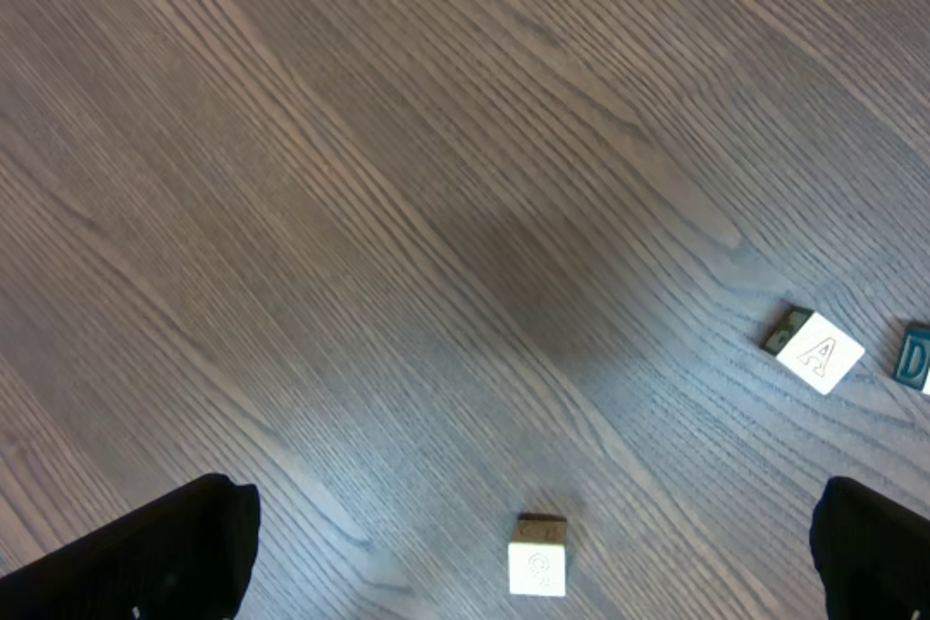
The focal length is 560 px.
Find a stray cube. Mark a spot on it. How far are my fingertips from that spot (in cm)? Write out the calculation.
Where the fingertips would meet: pixel (508, 509), depth ≈ 9.5 cm
Stray cube: pixel (536, 548), depth ≈ 30.1 cm
Ahead = object depth - fingertip depth = 30.1 - 9.5 = 20.6 cm
Right of the fingertips ≈ 1.3 cm
Down from the fingertips ≈ 9.4 cm
Straight-line distance = sqrt(ahead^2 + right^2 + down^2) = sqrt(20.6^2 + 1.3^2 + 9.4^2) = 22.7 cm
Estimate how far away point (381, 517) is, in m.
0.345
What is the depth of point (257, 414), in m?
0.351
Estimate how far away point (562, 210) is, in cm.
31.0
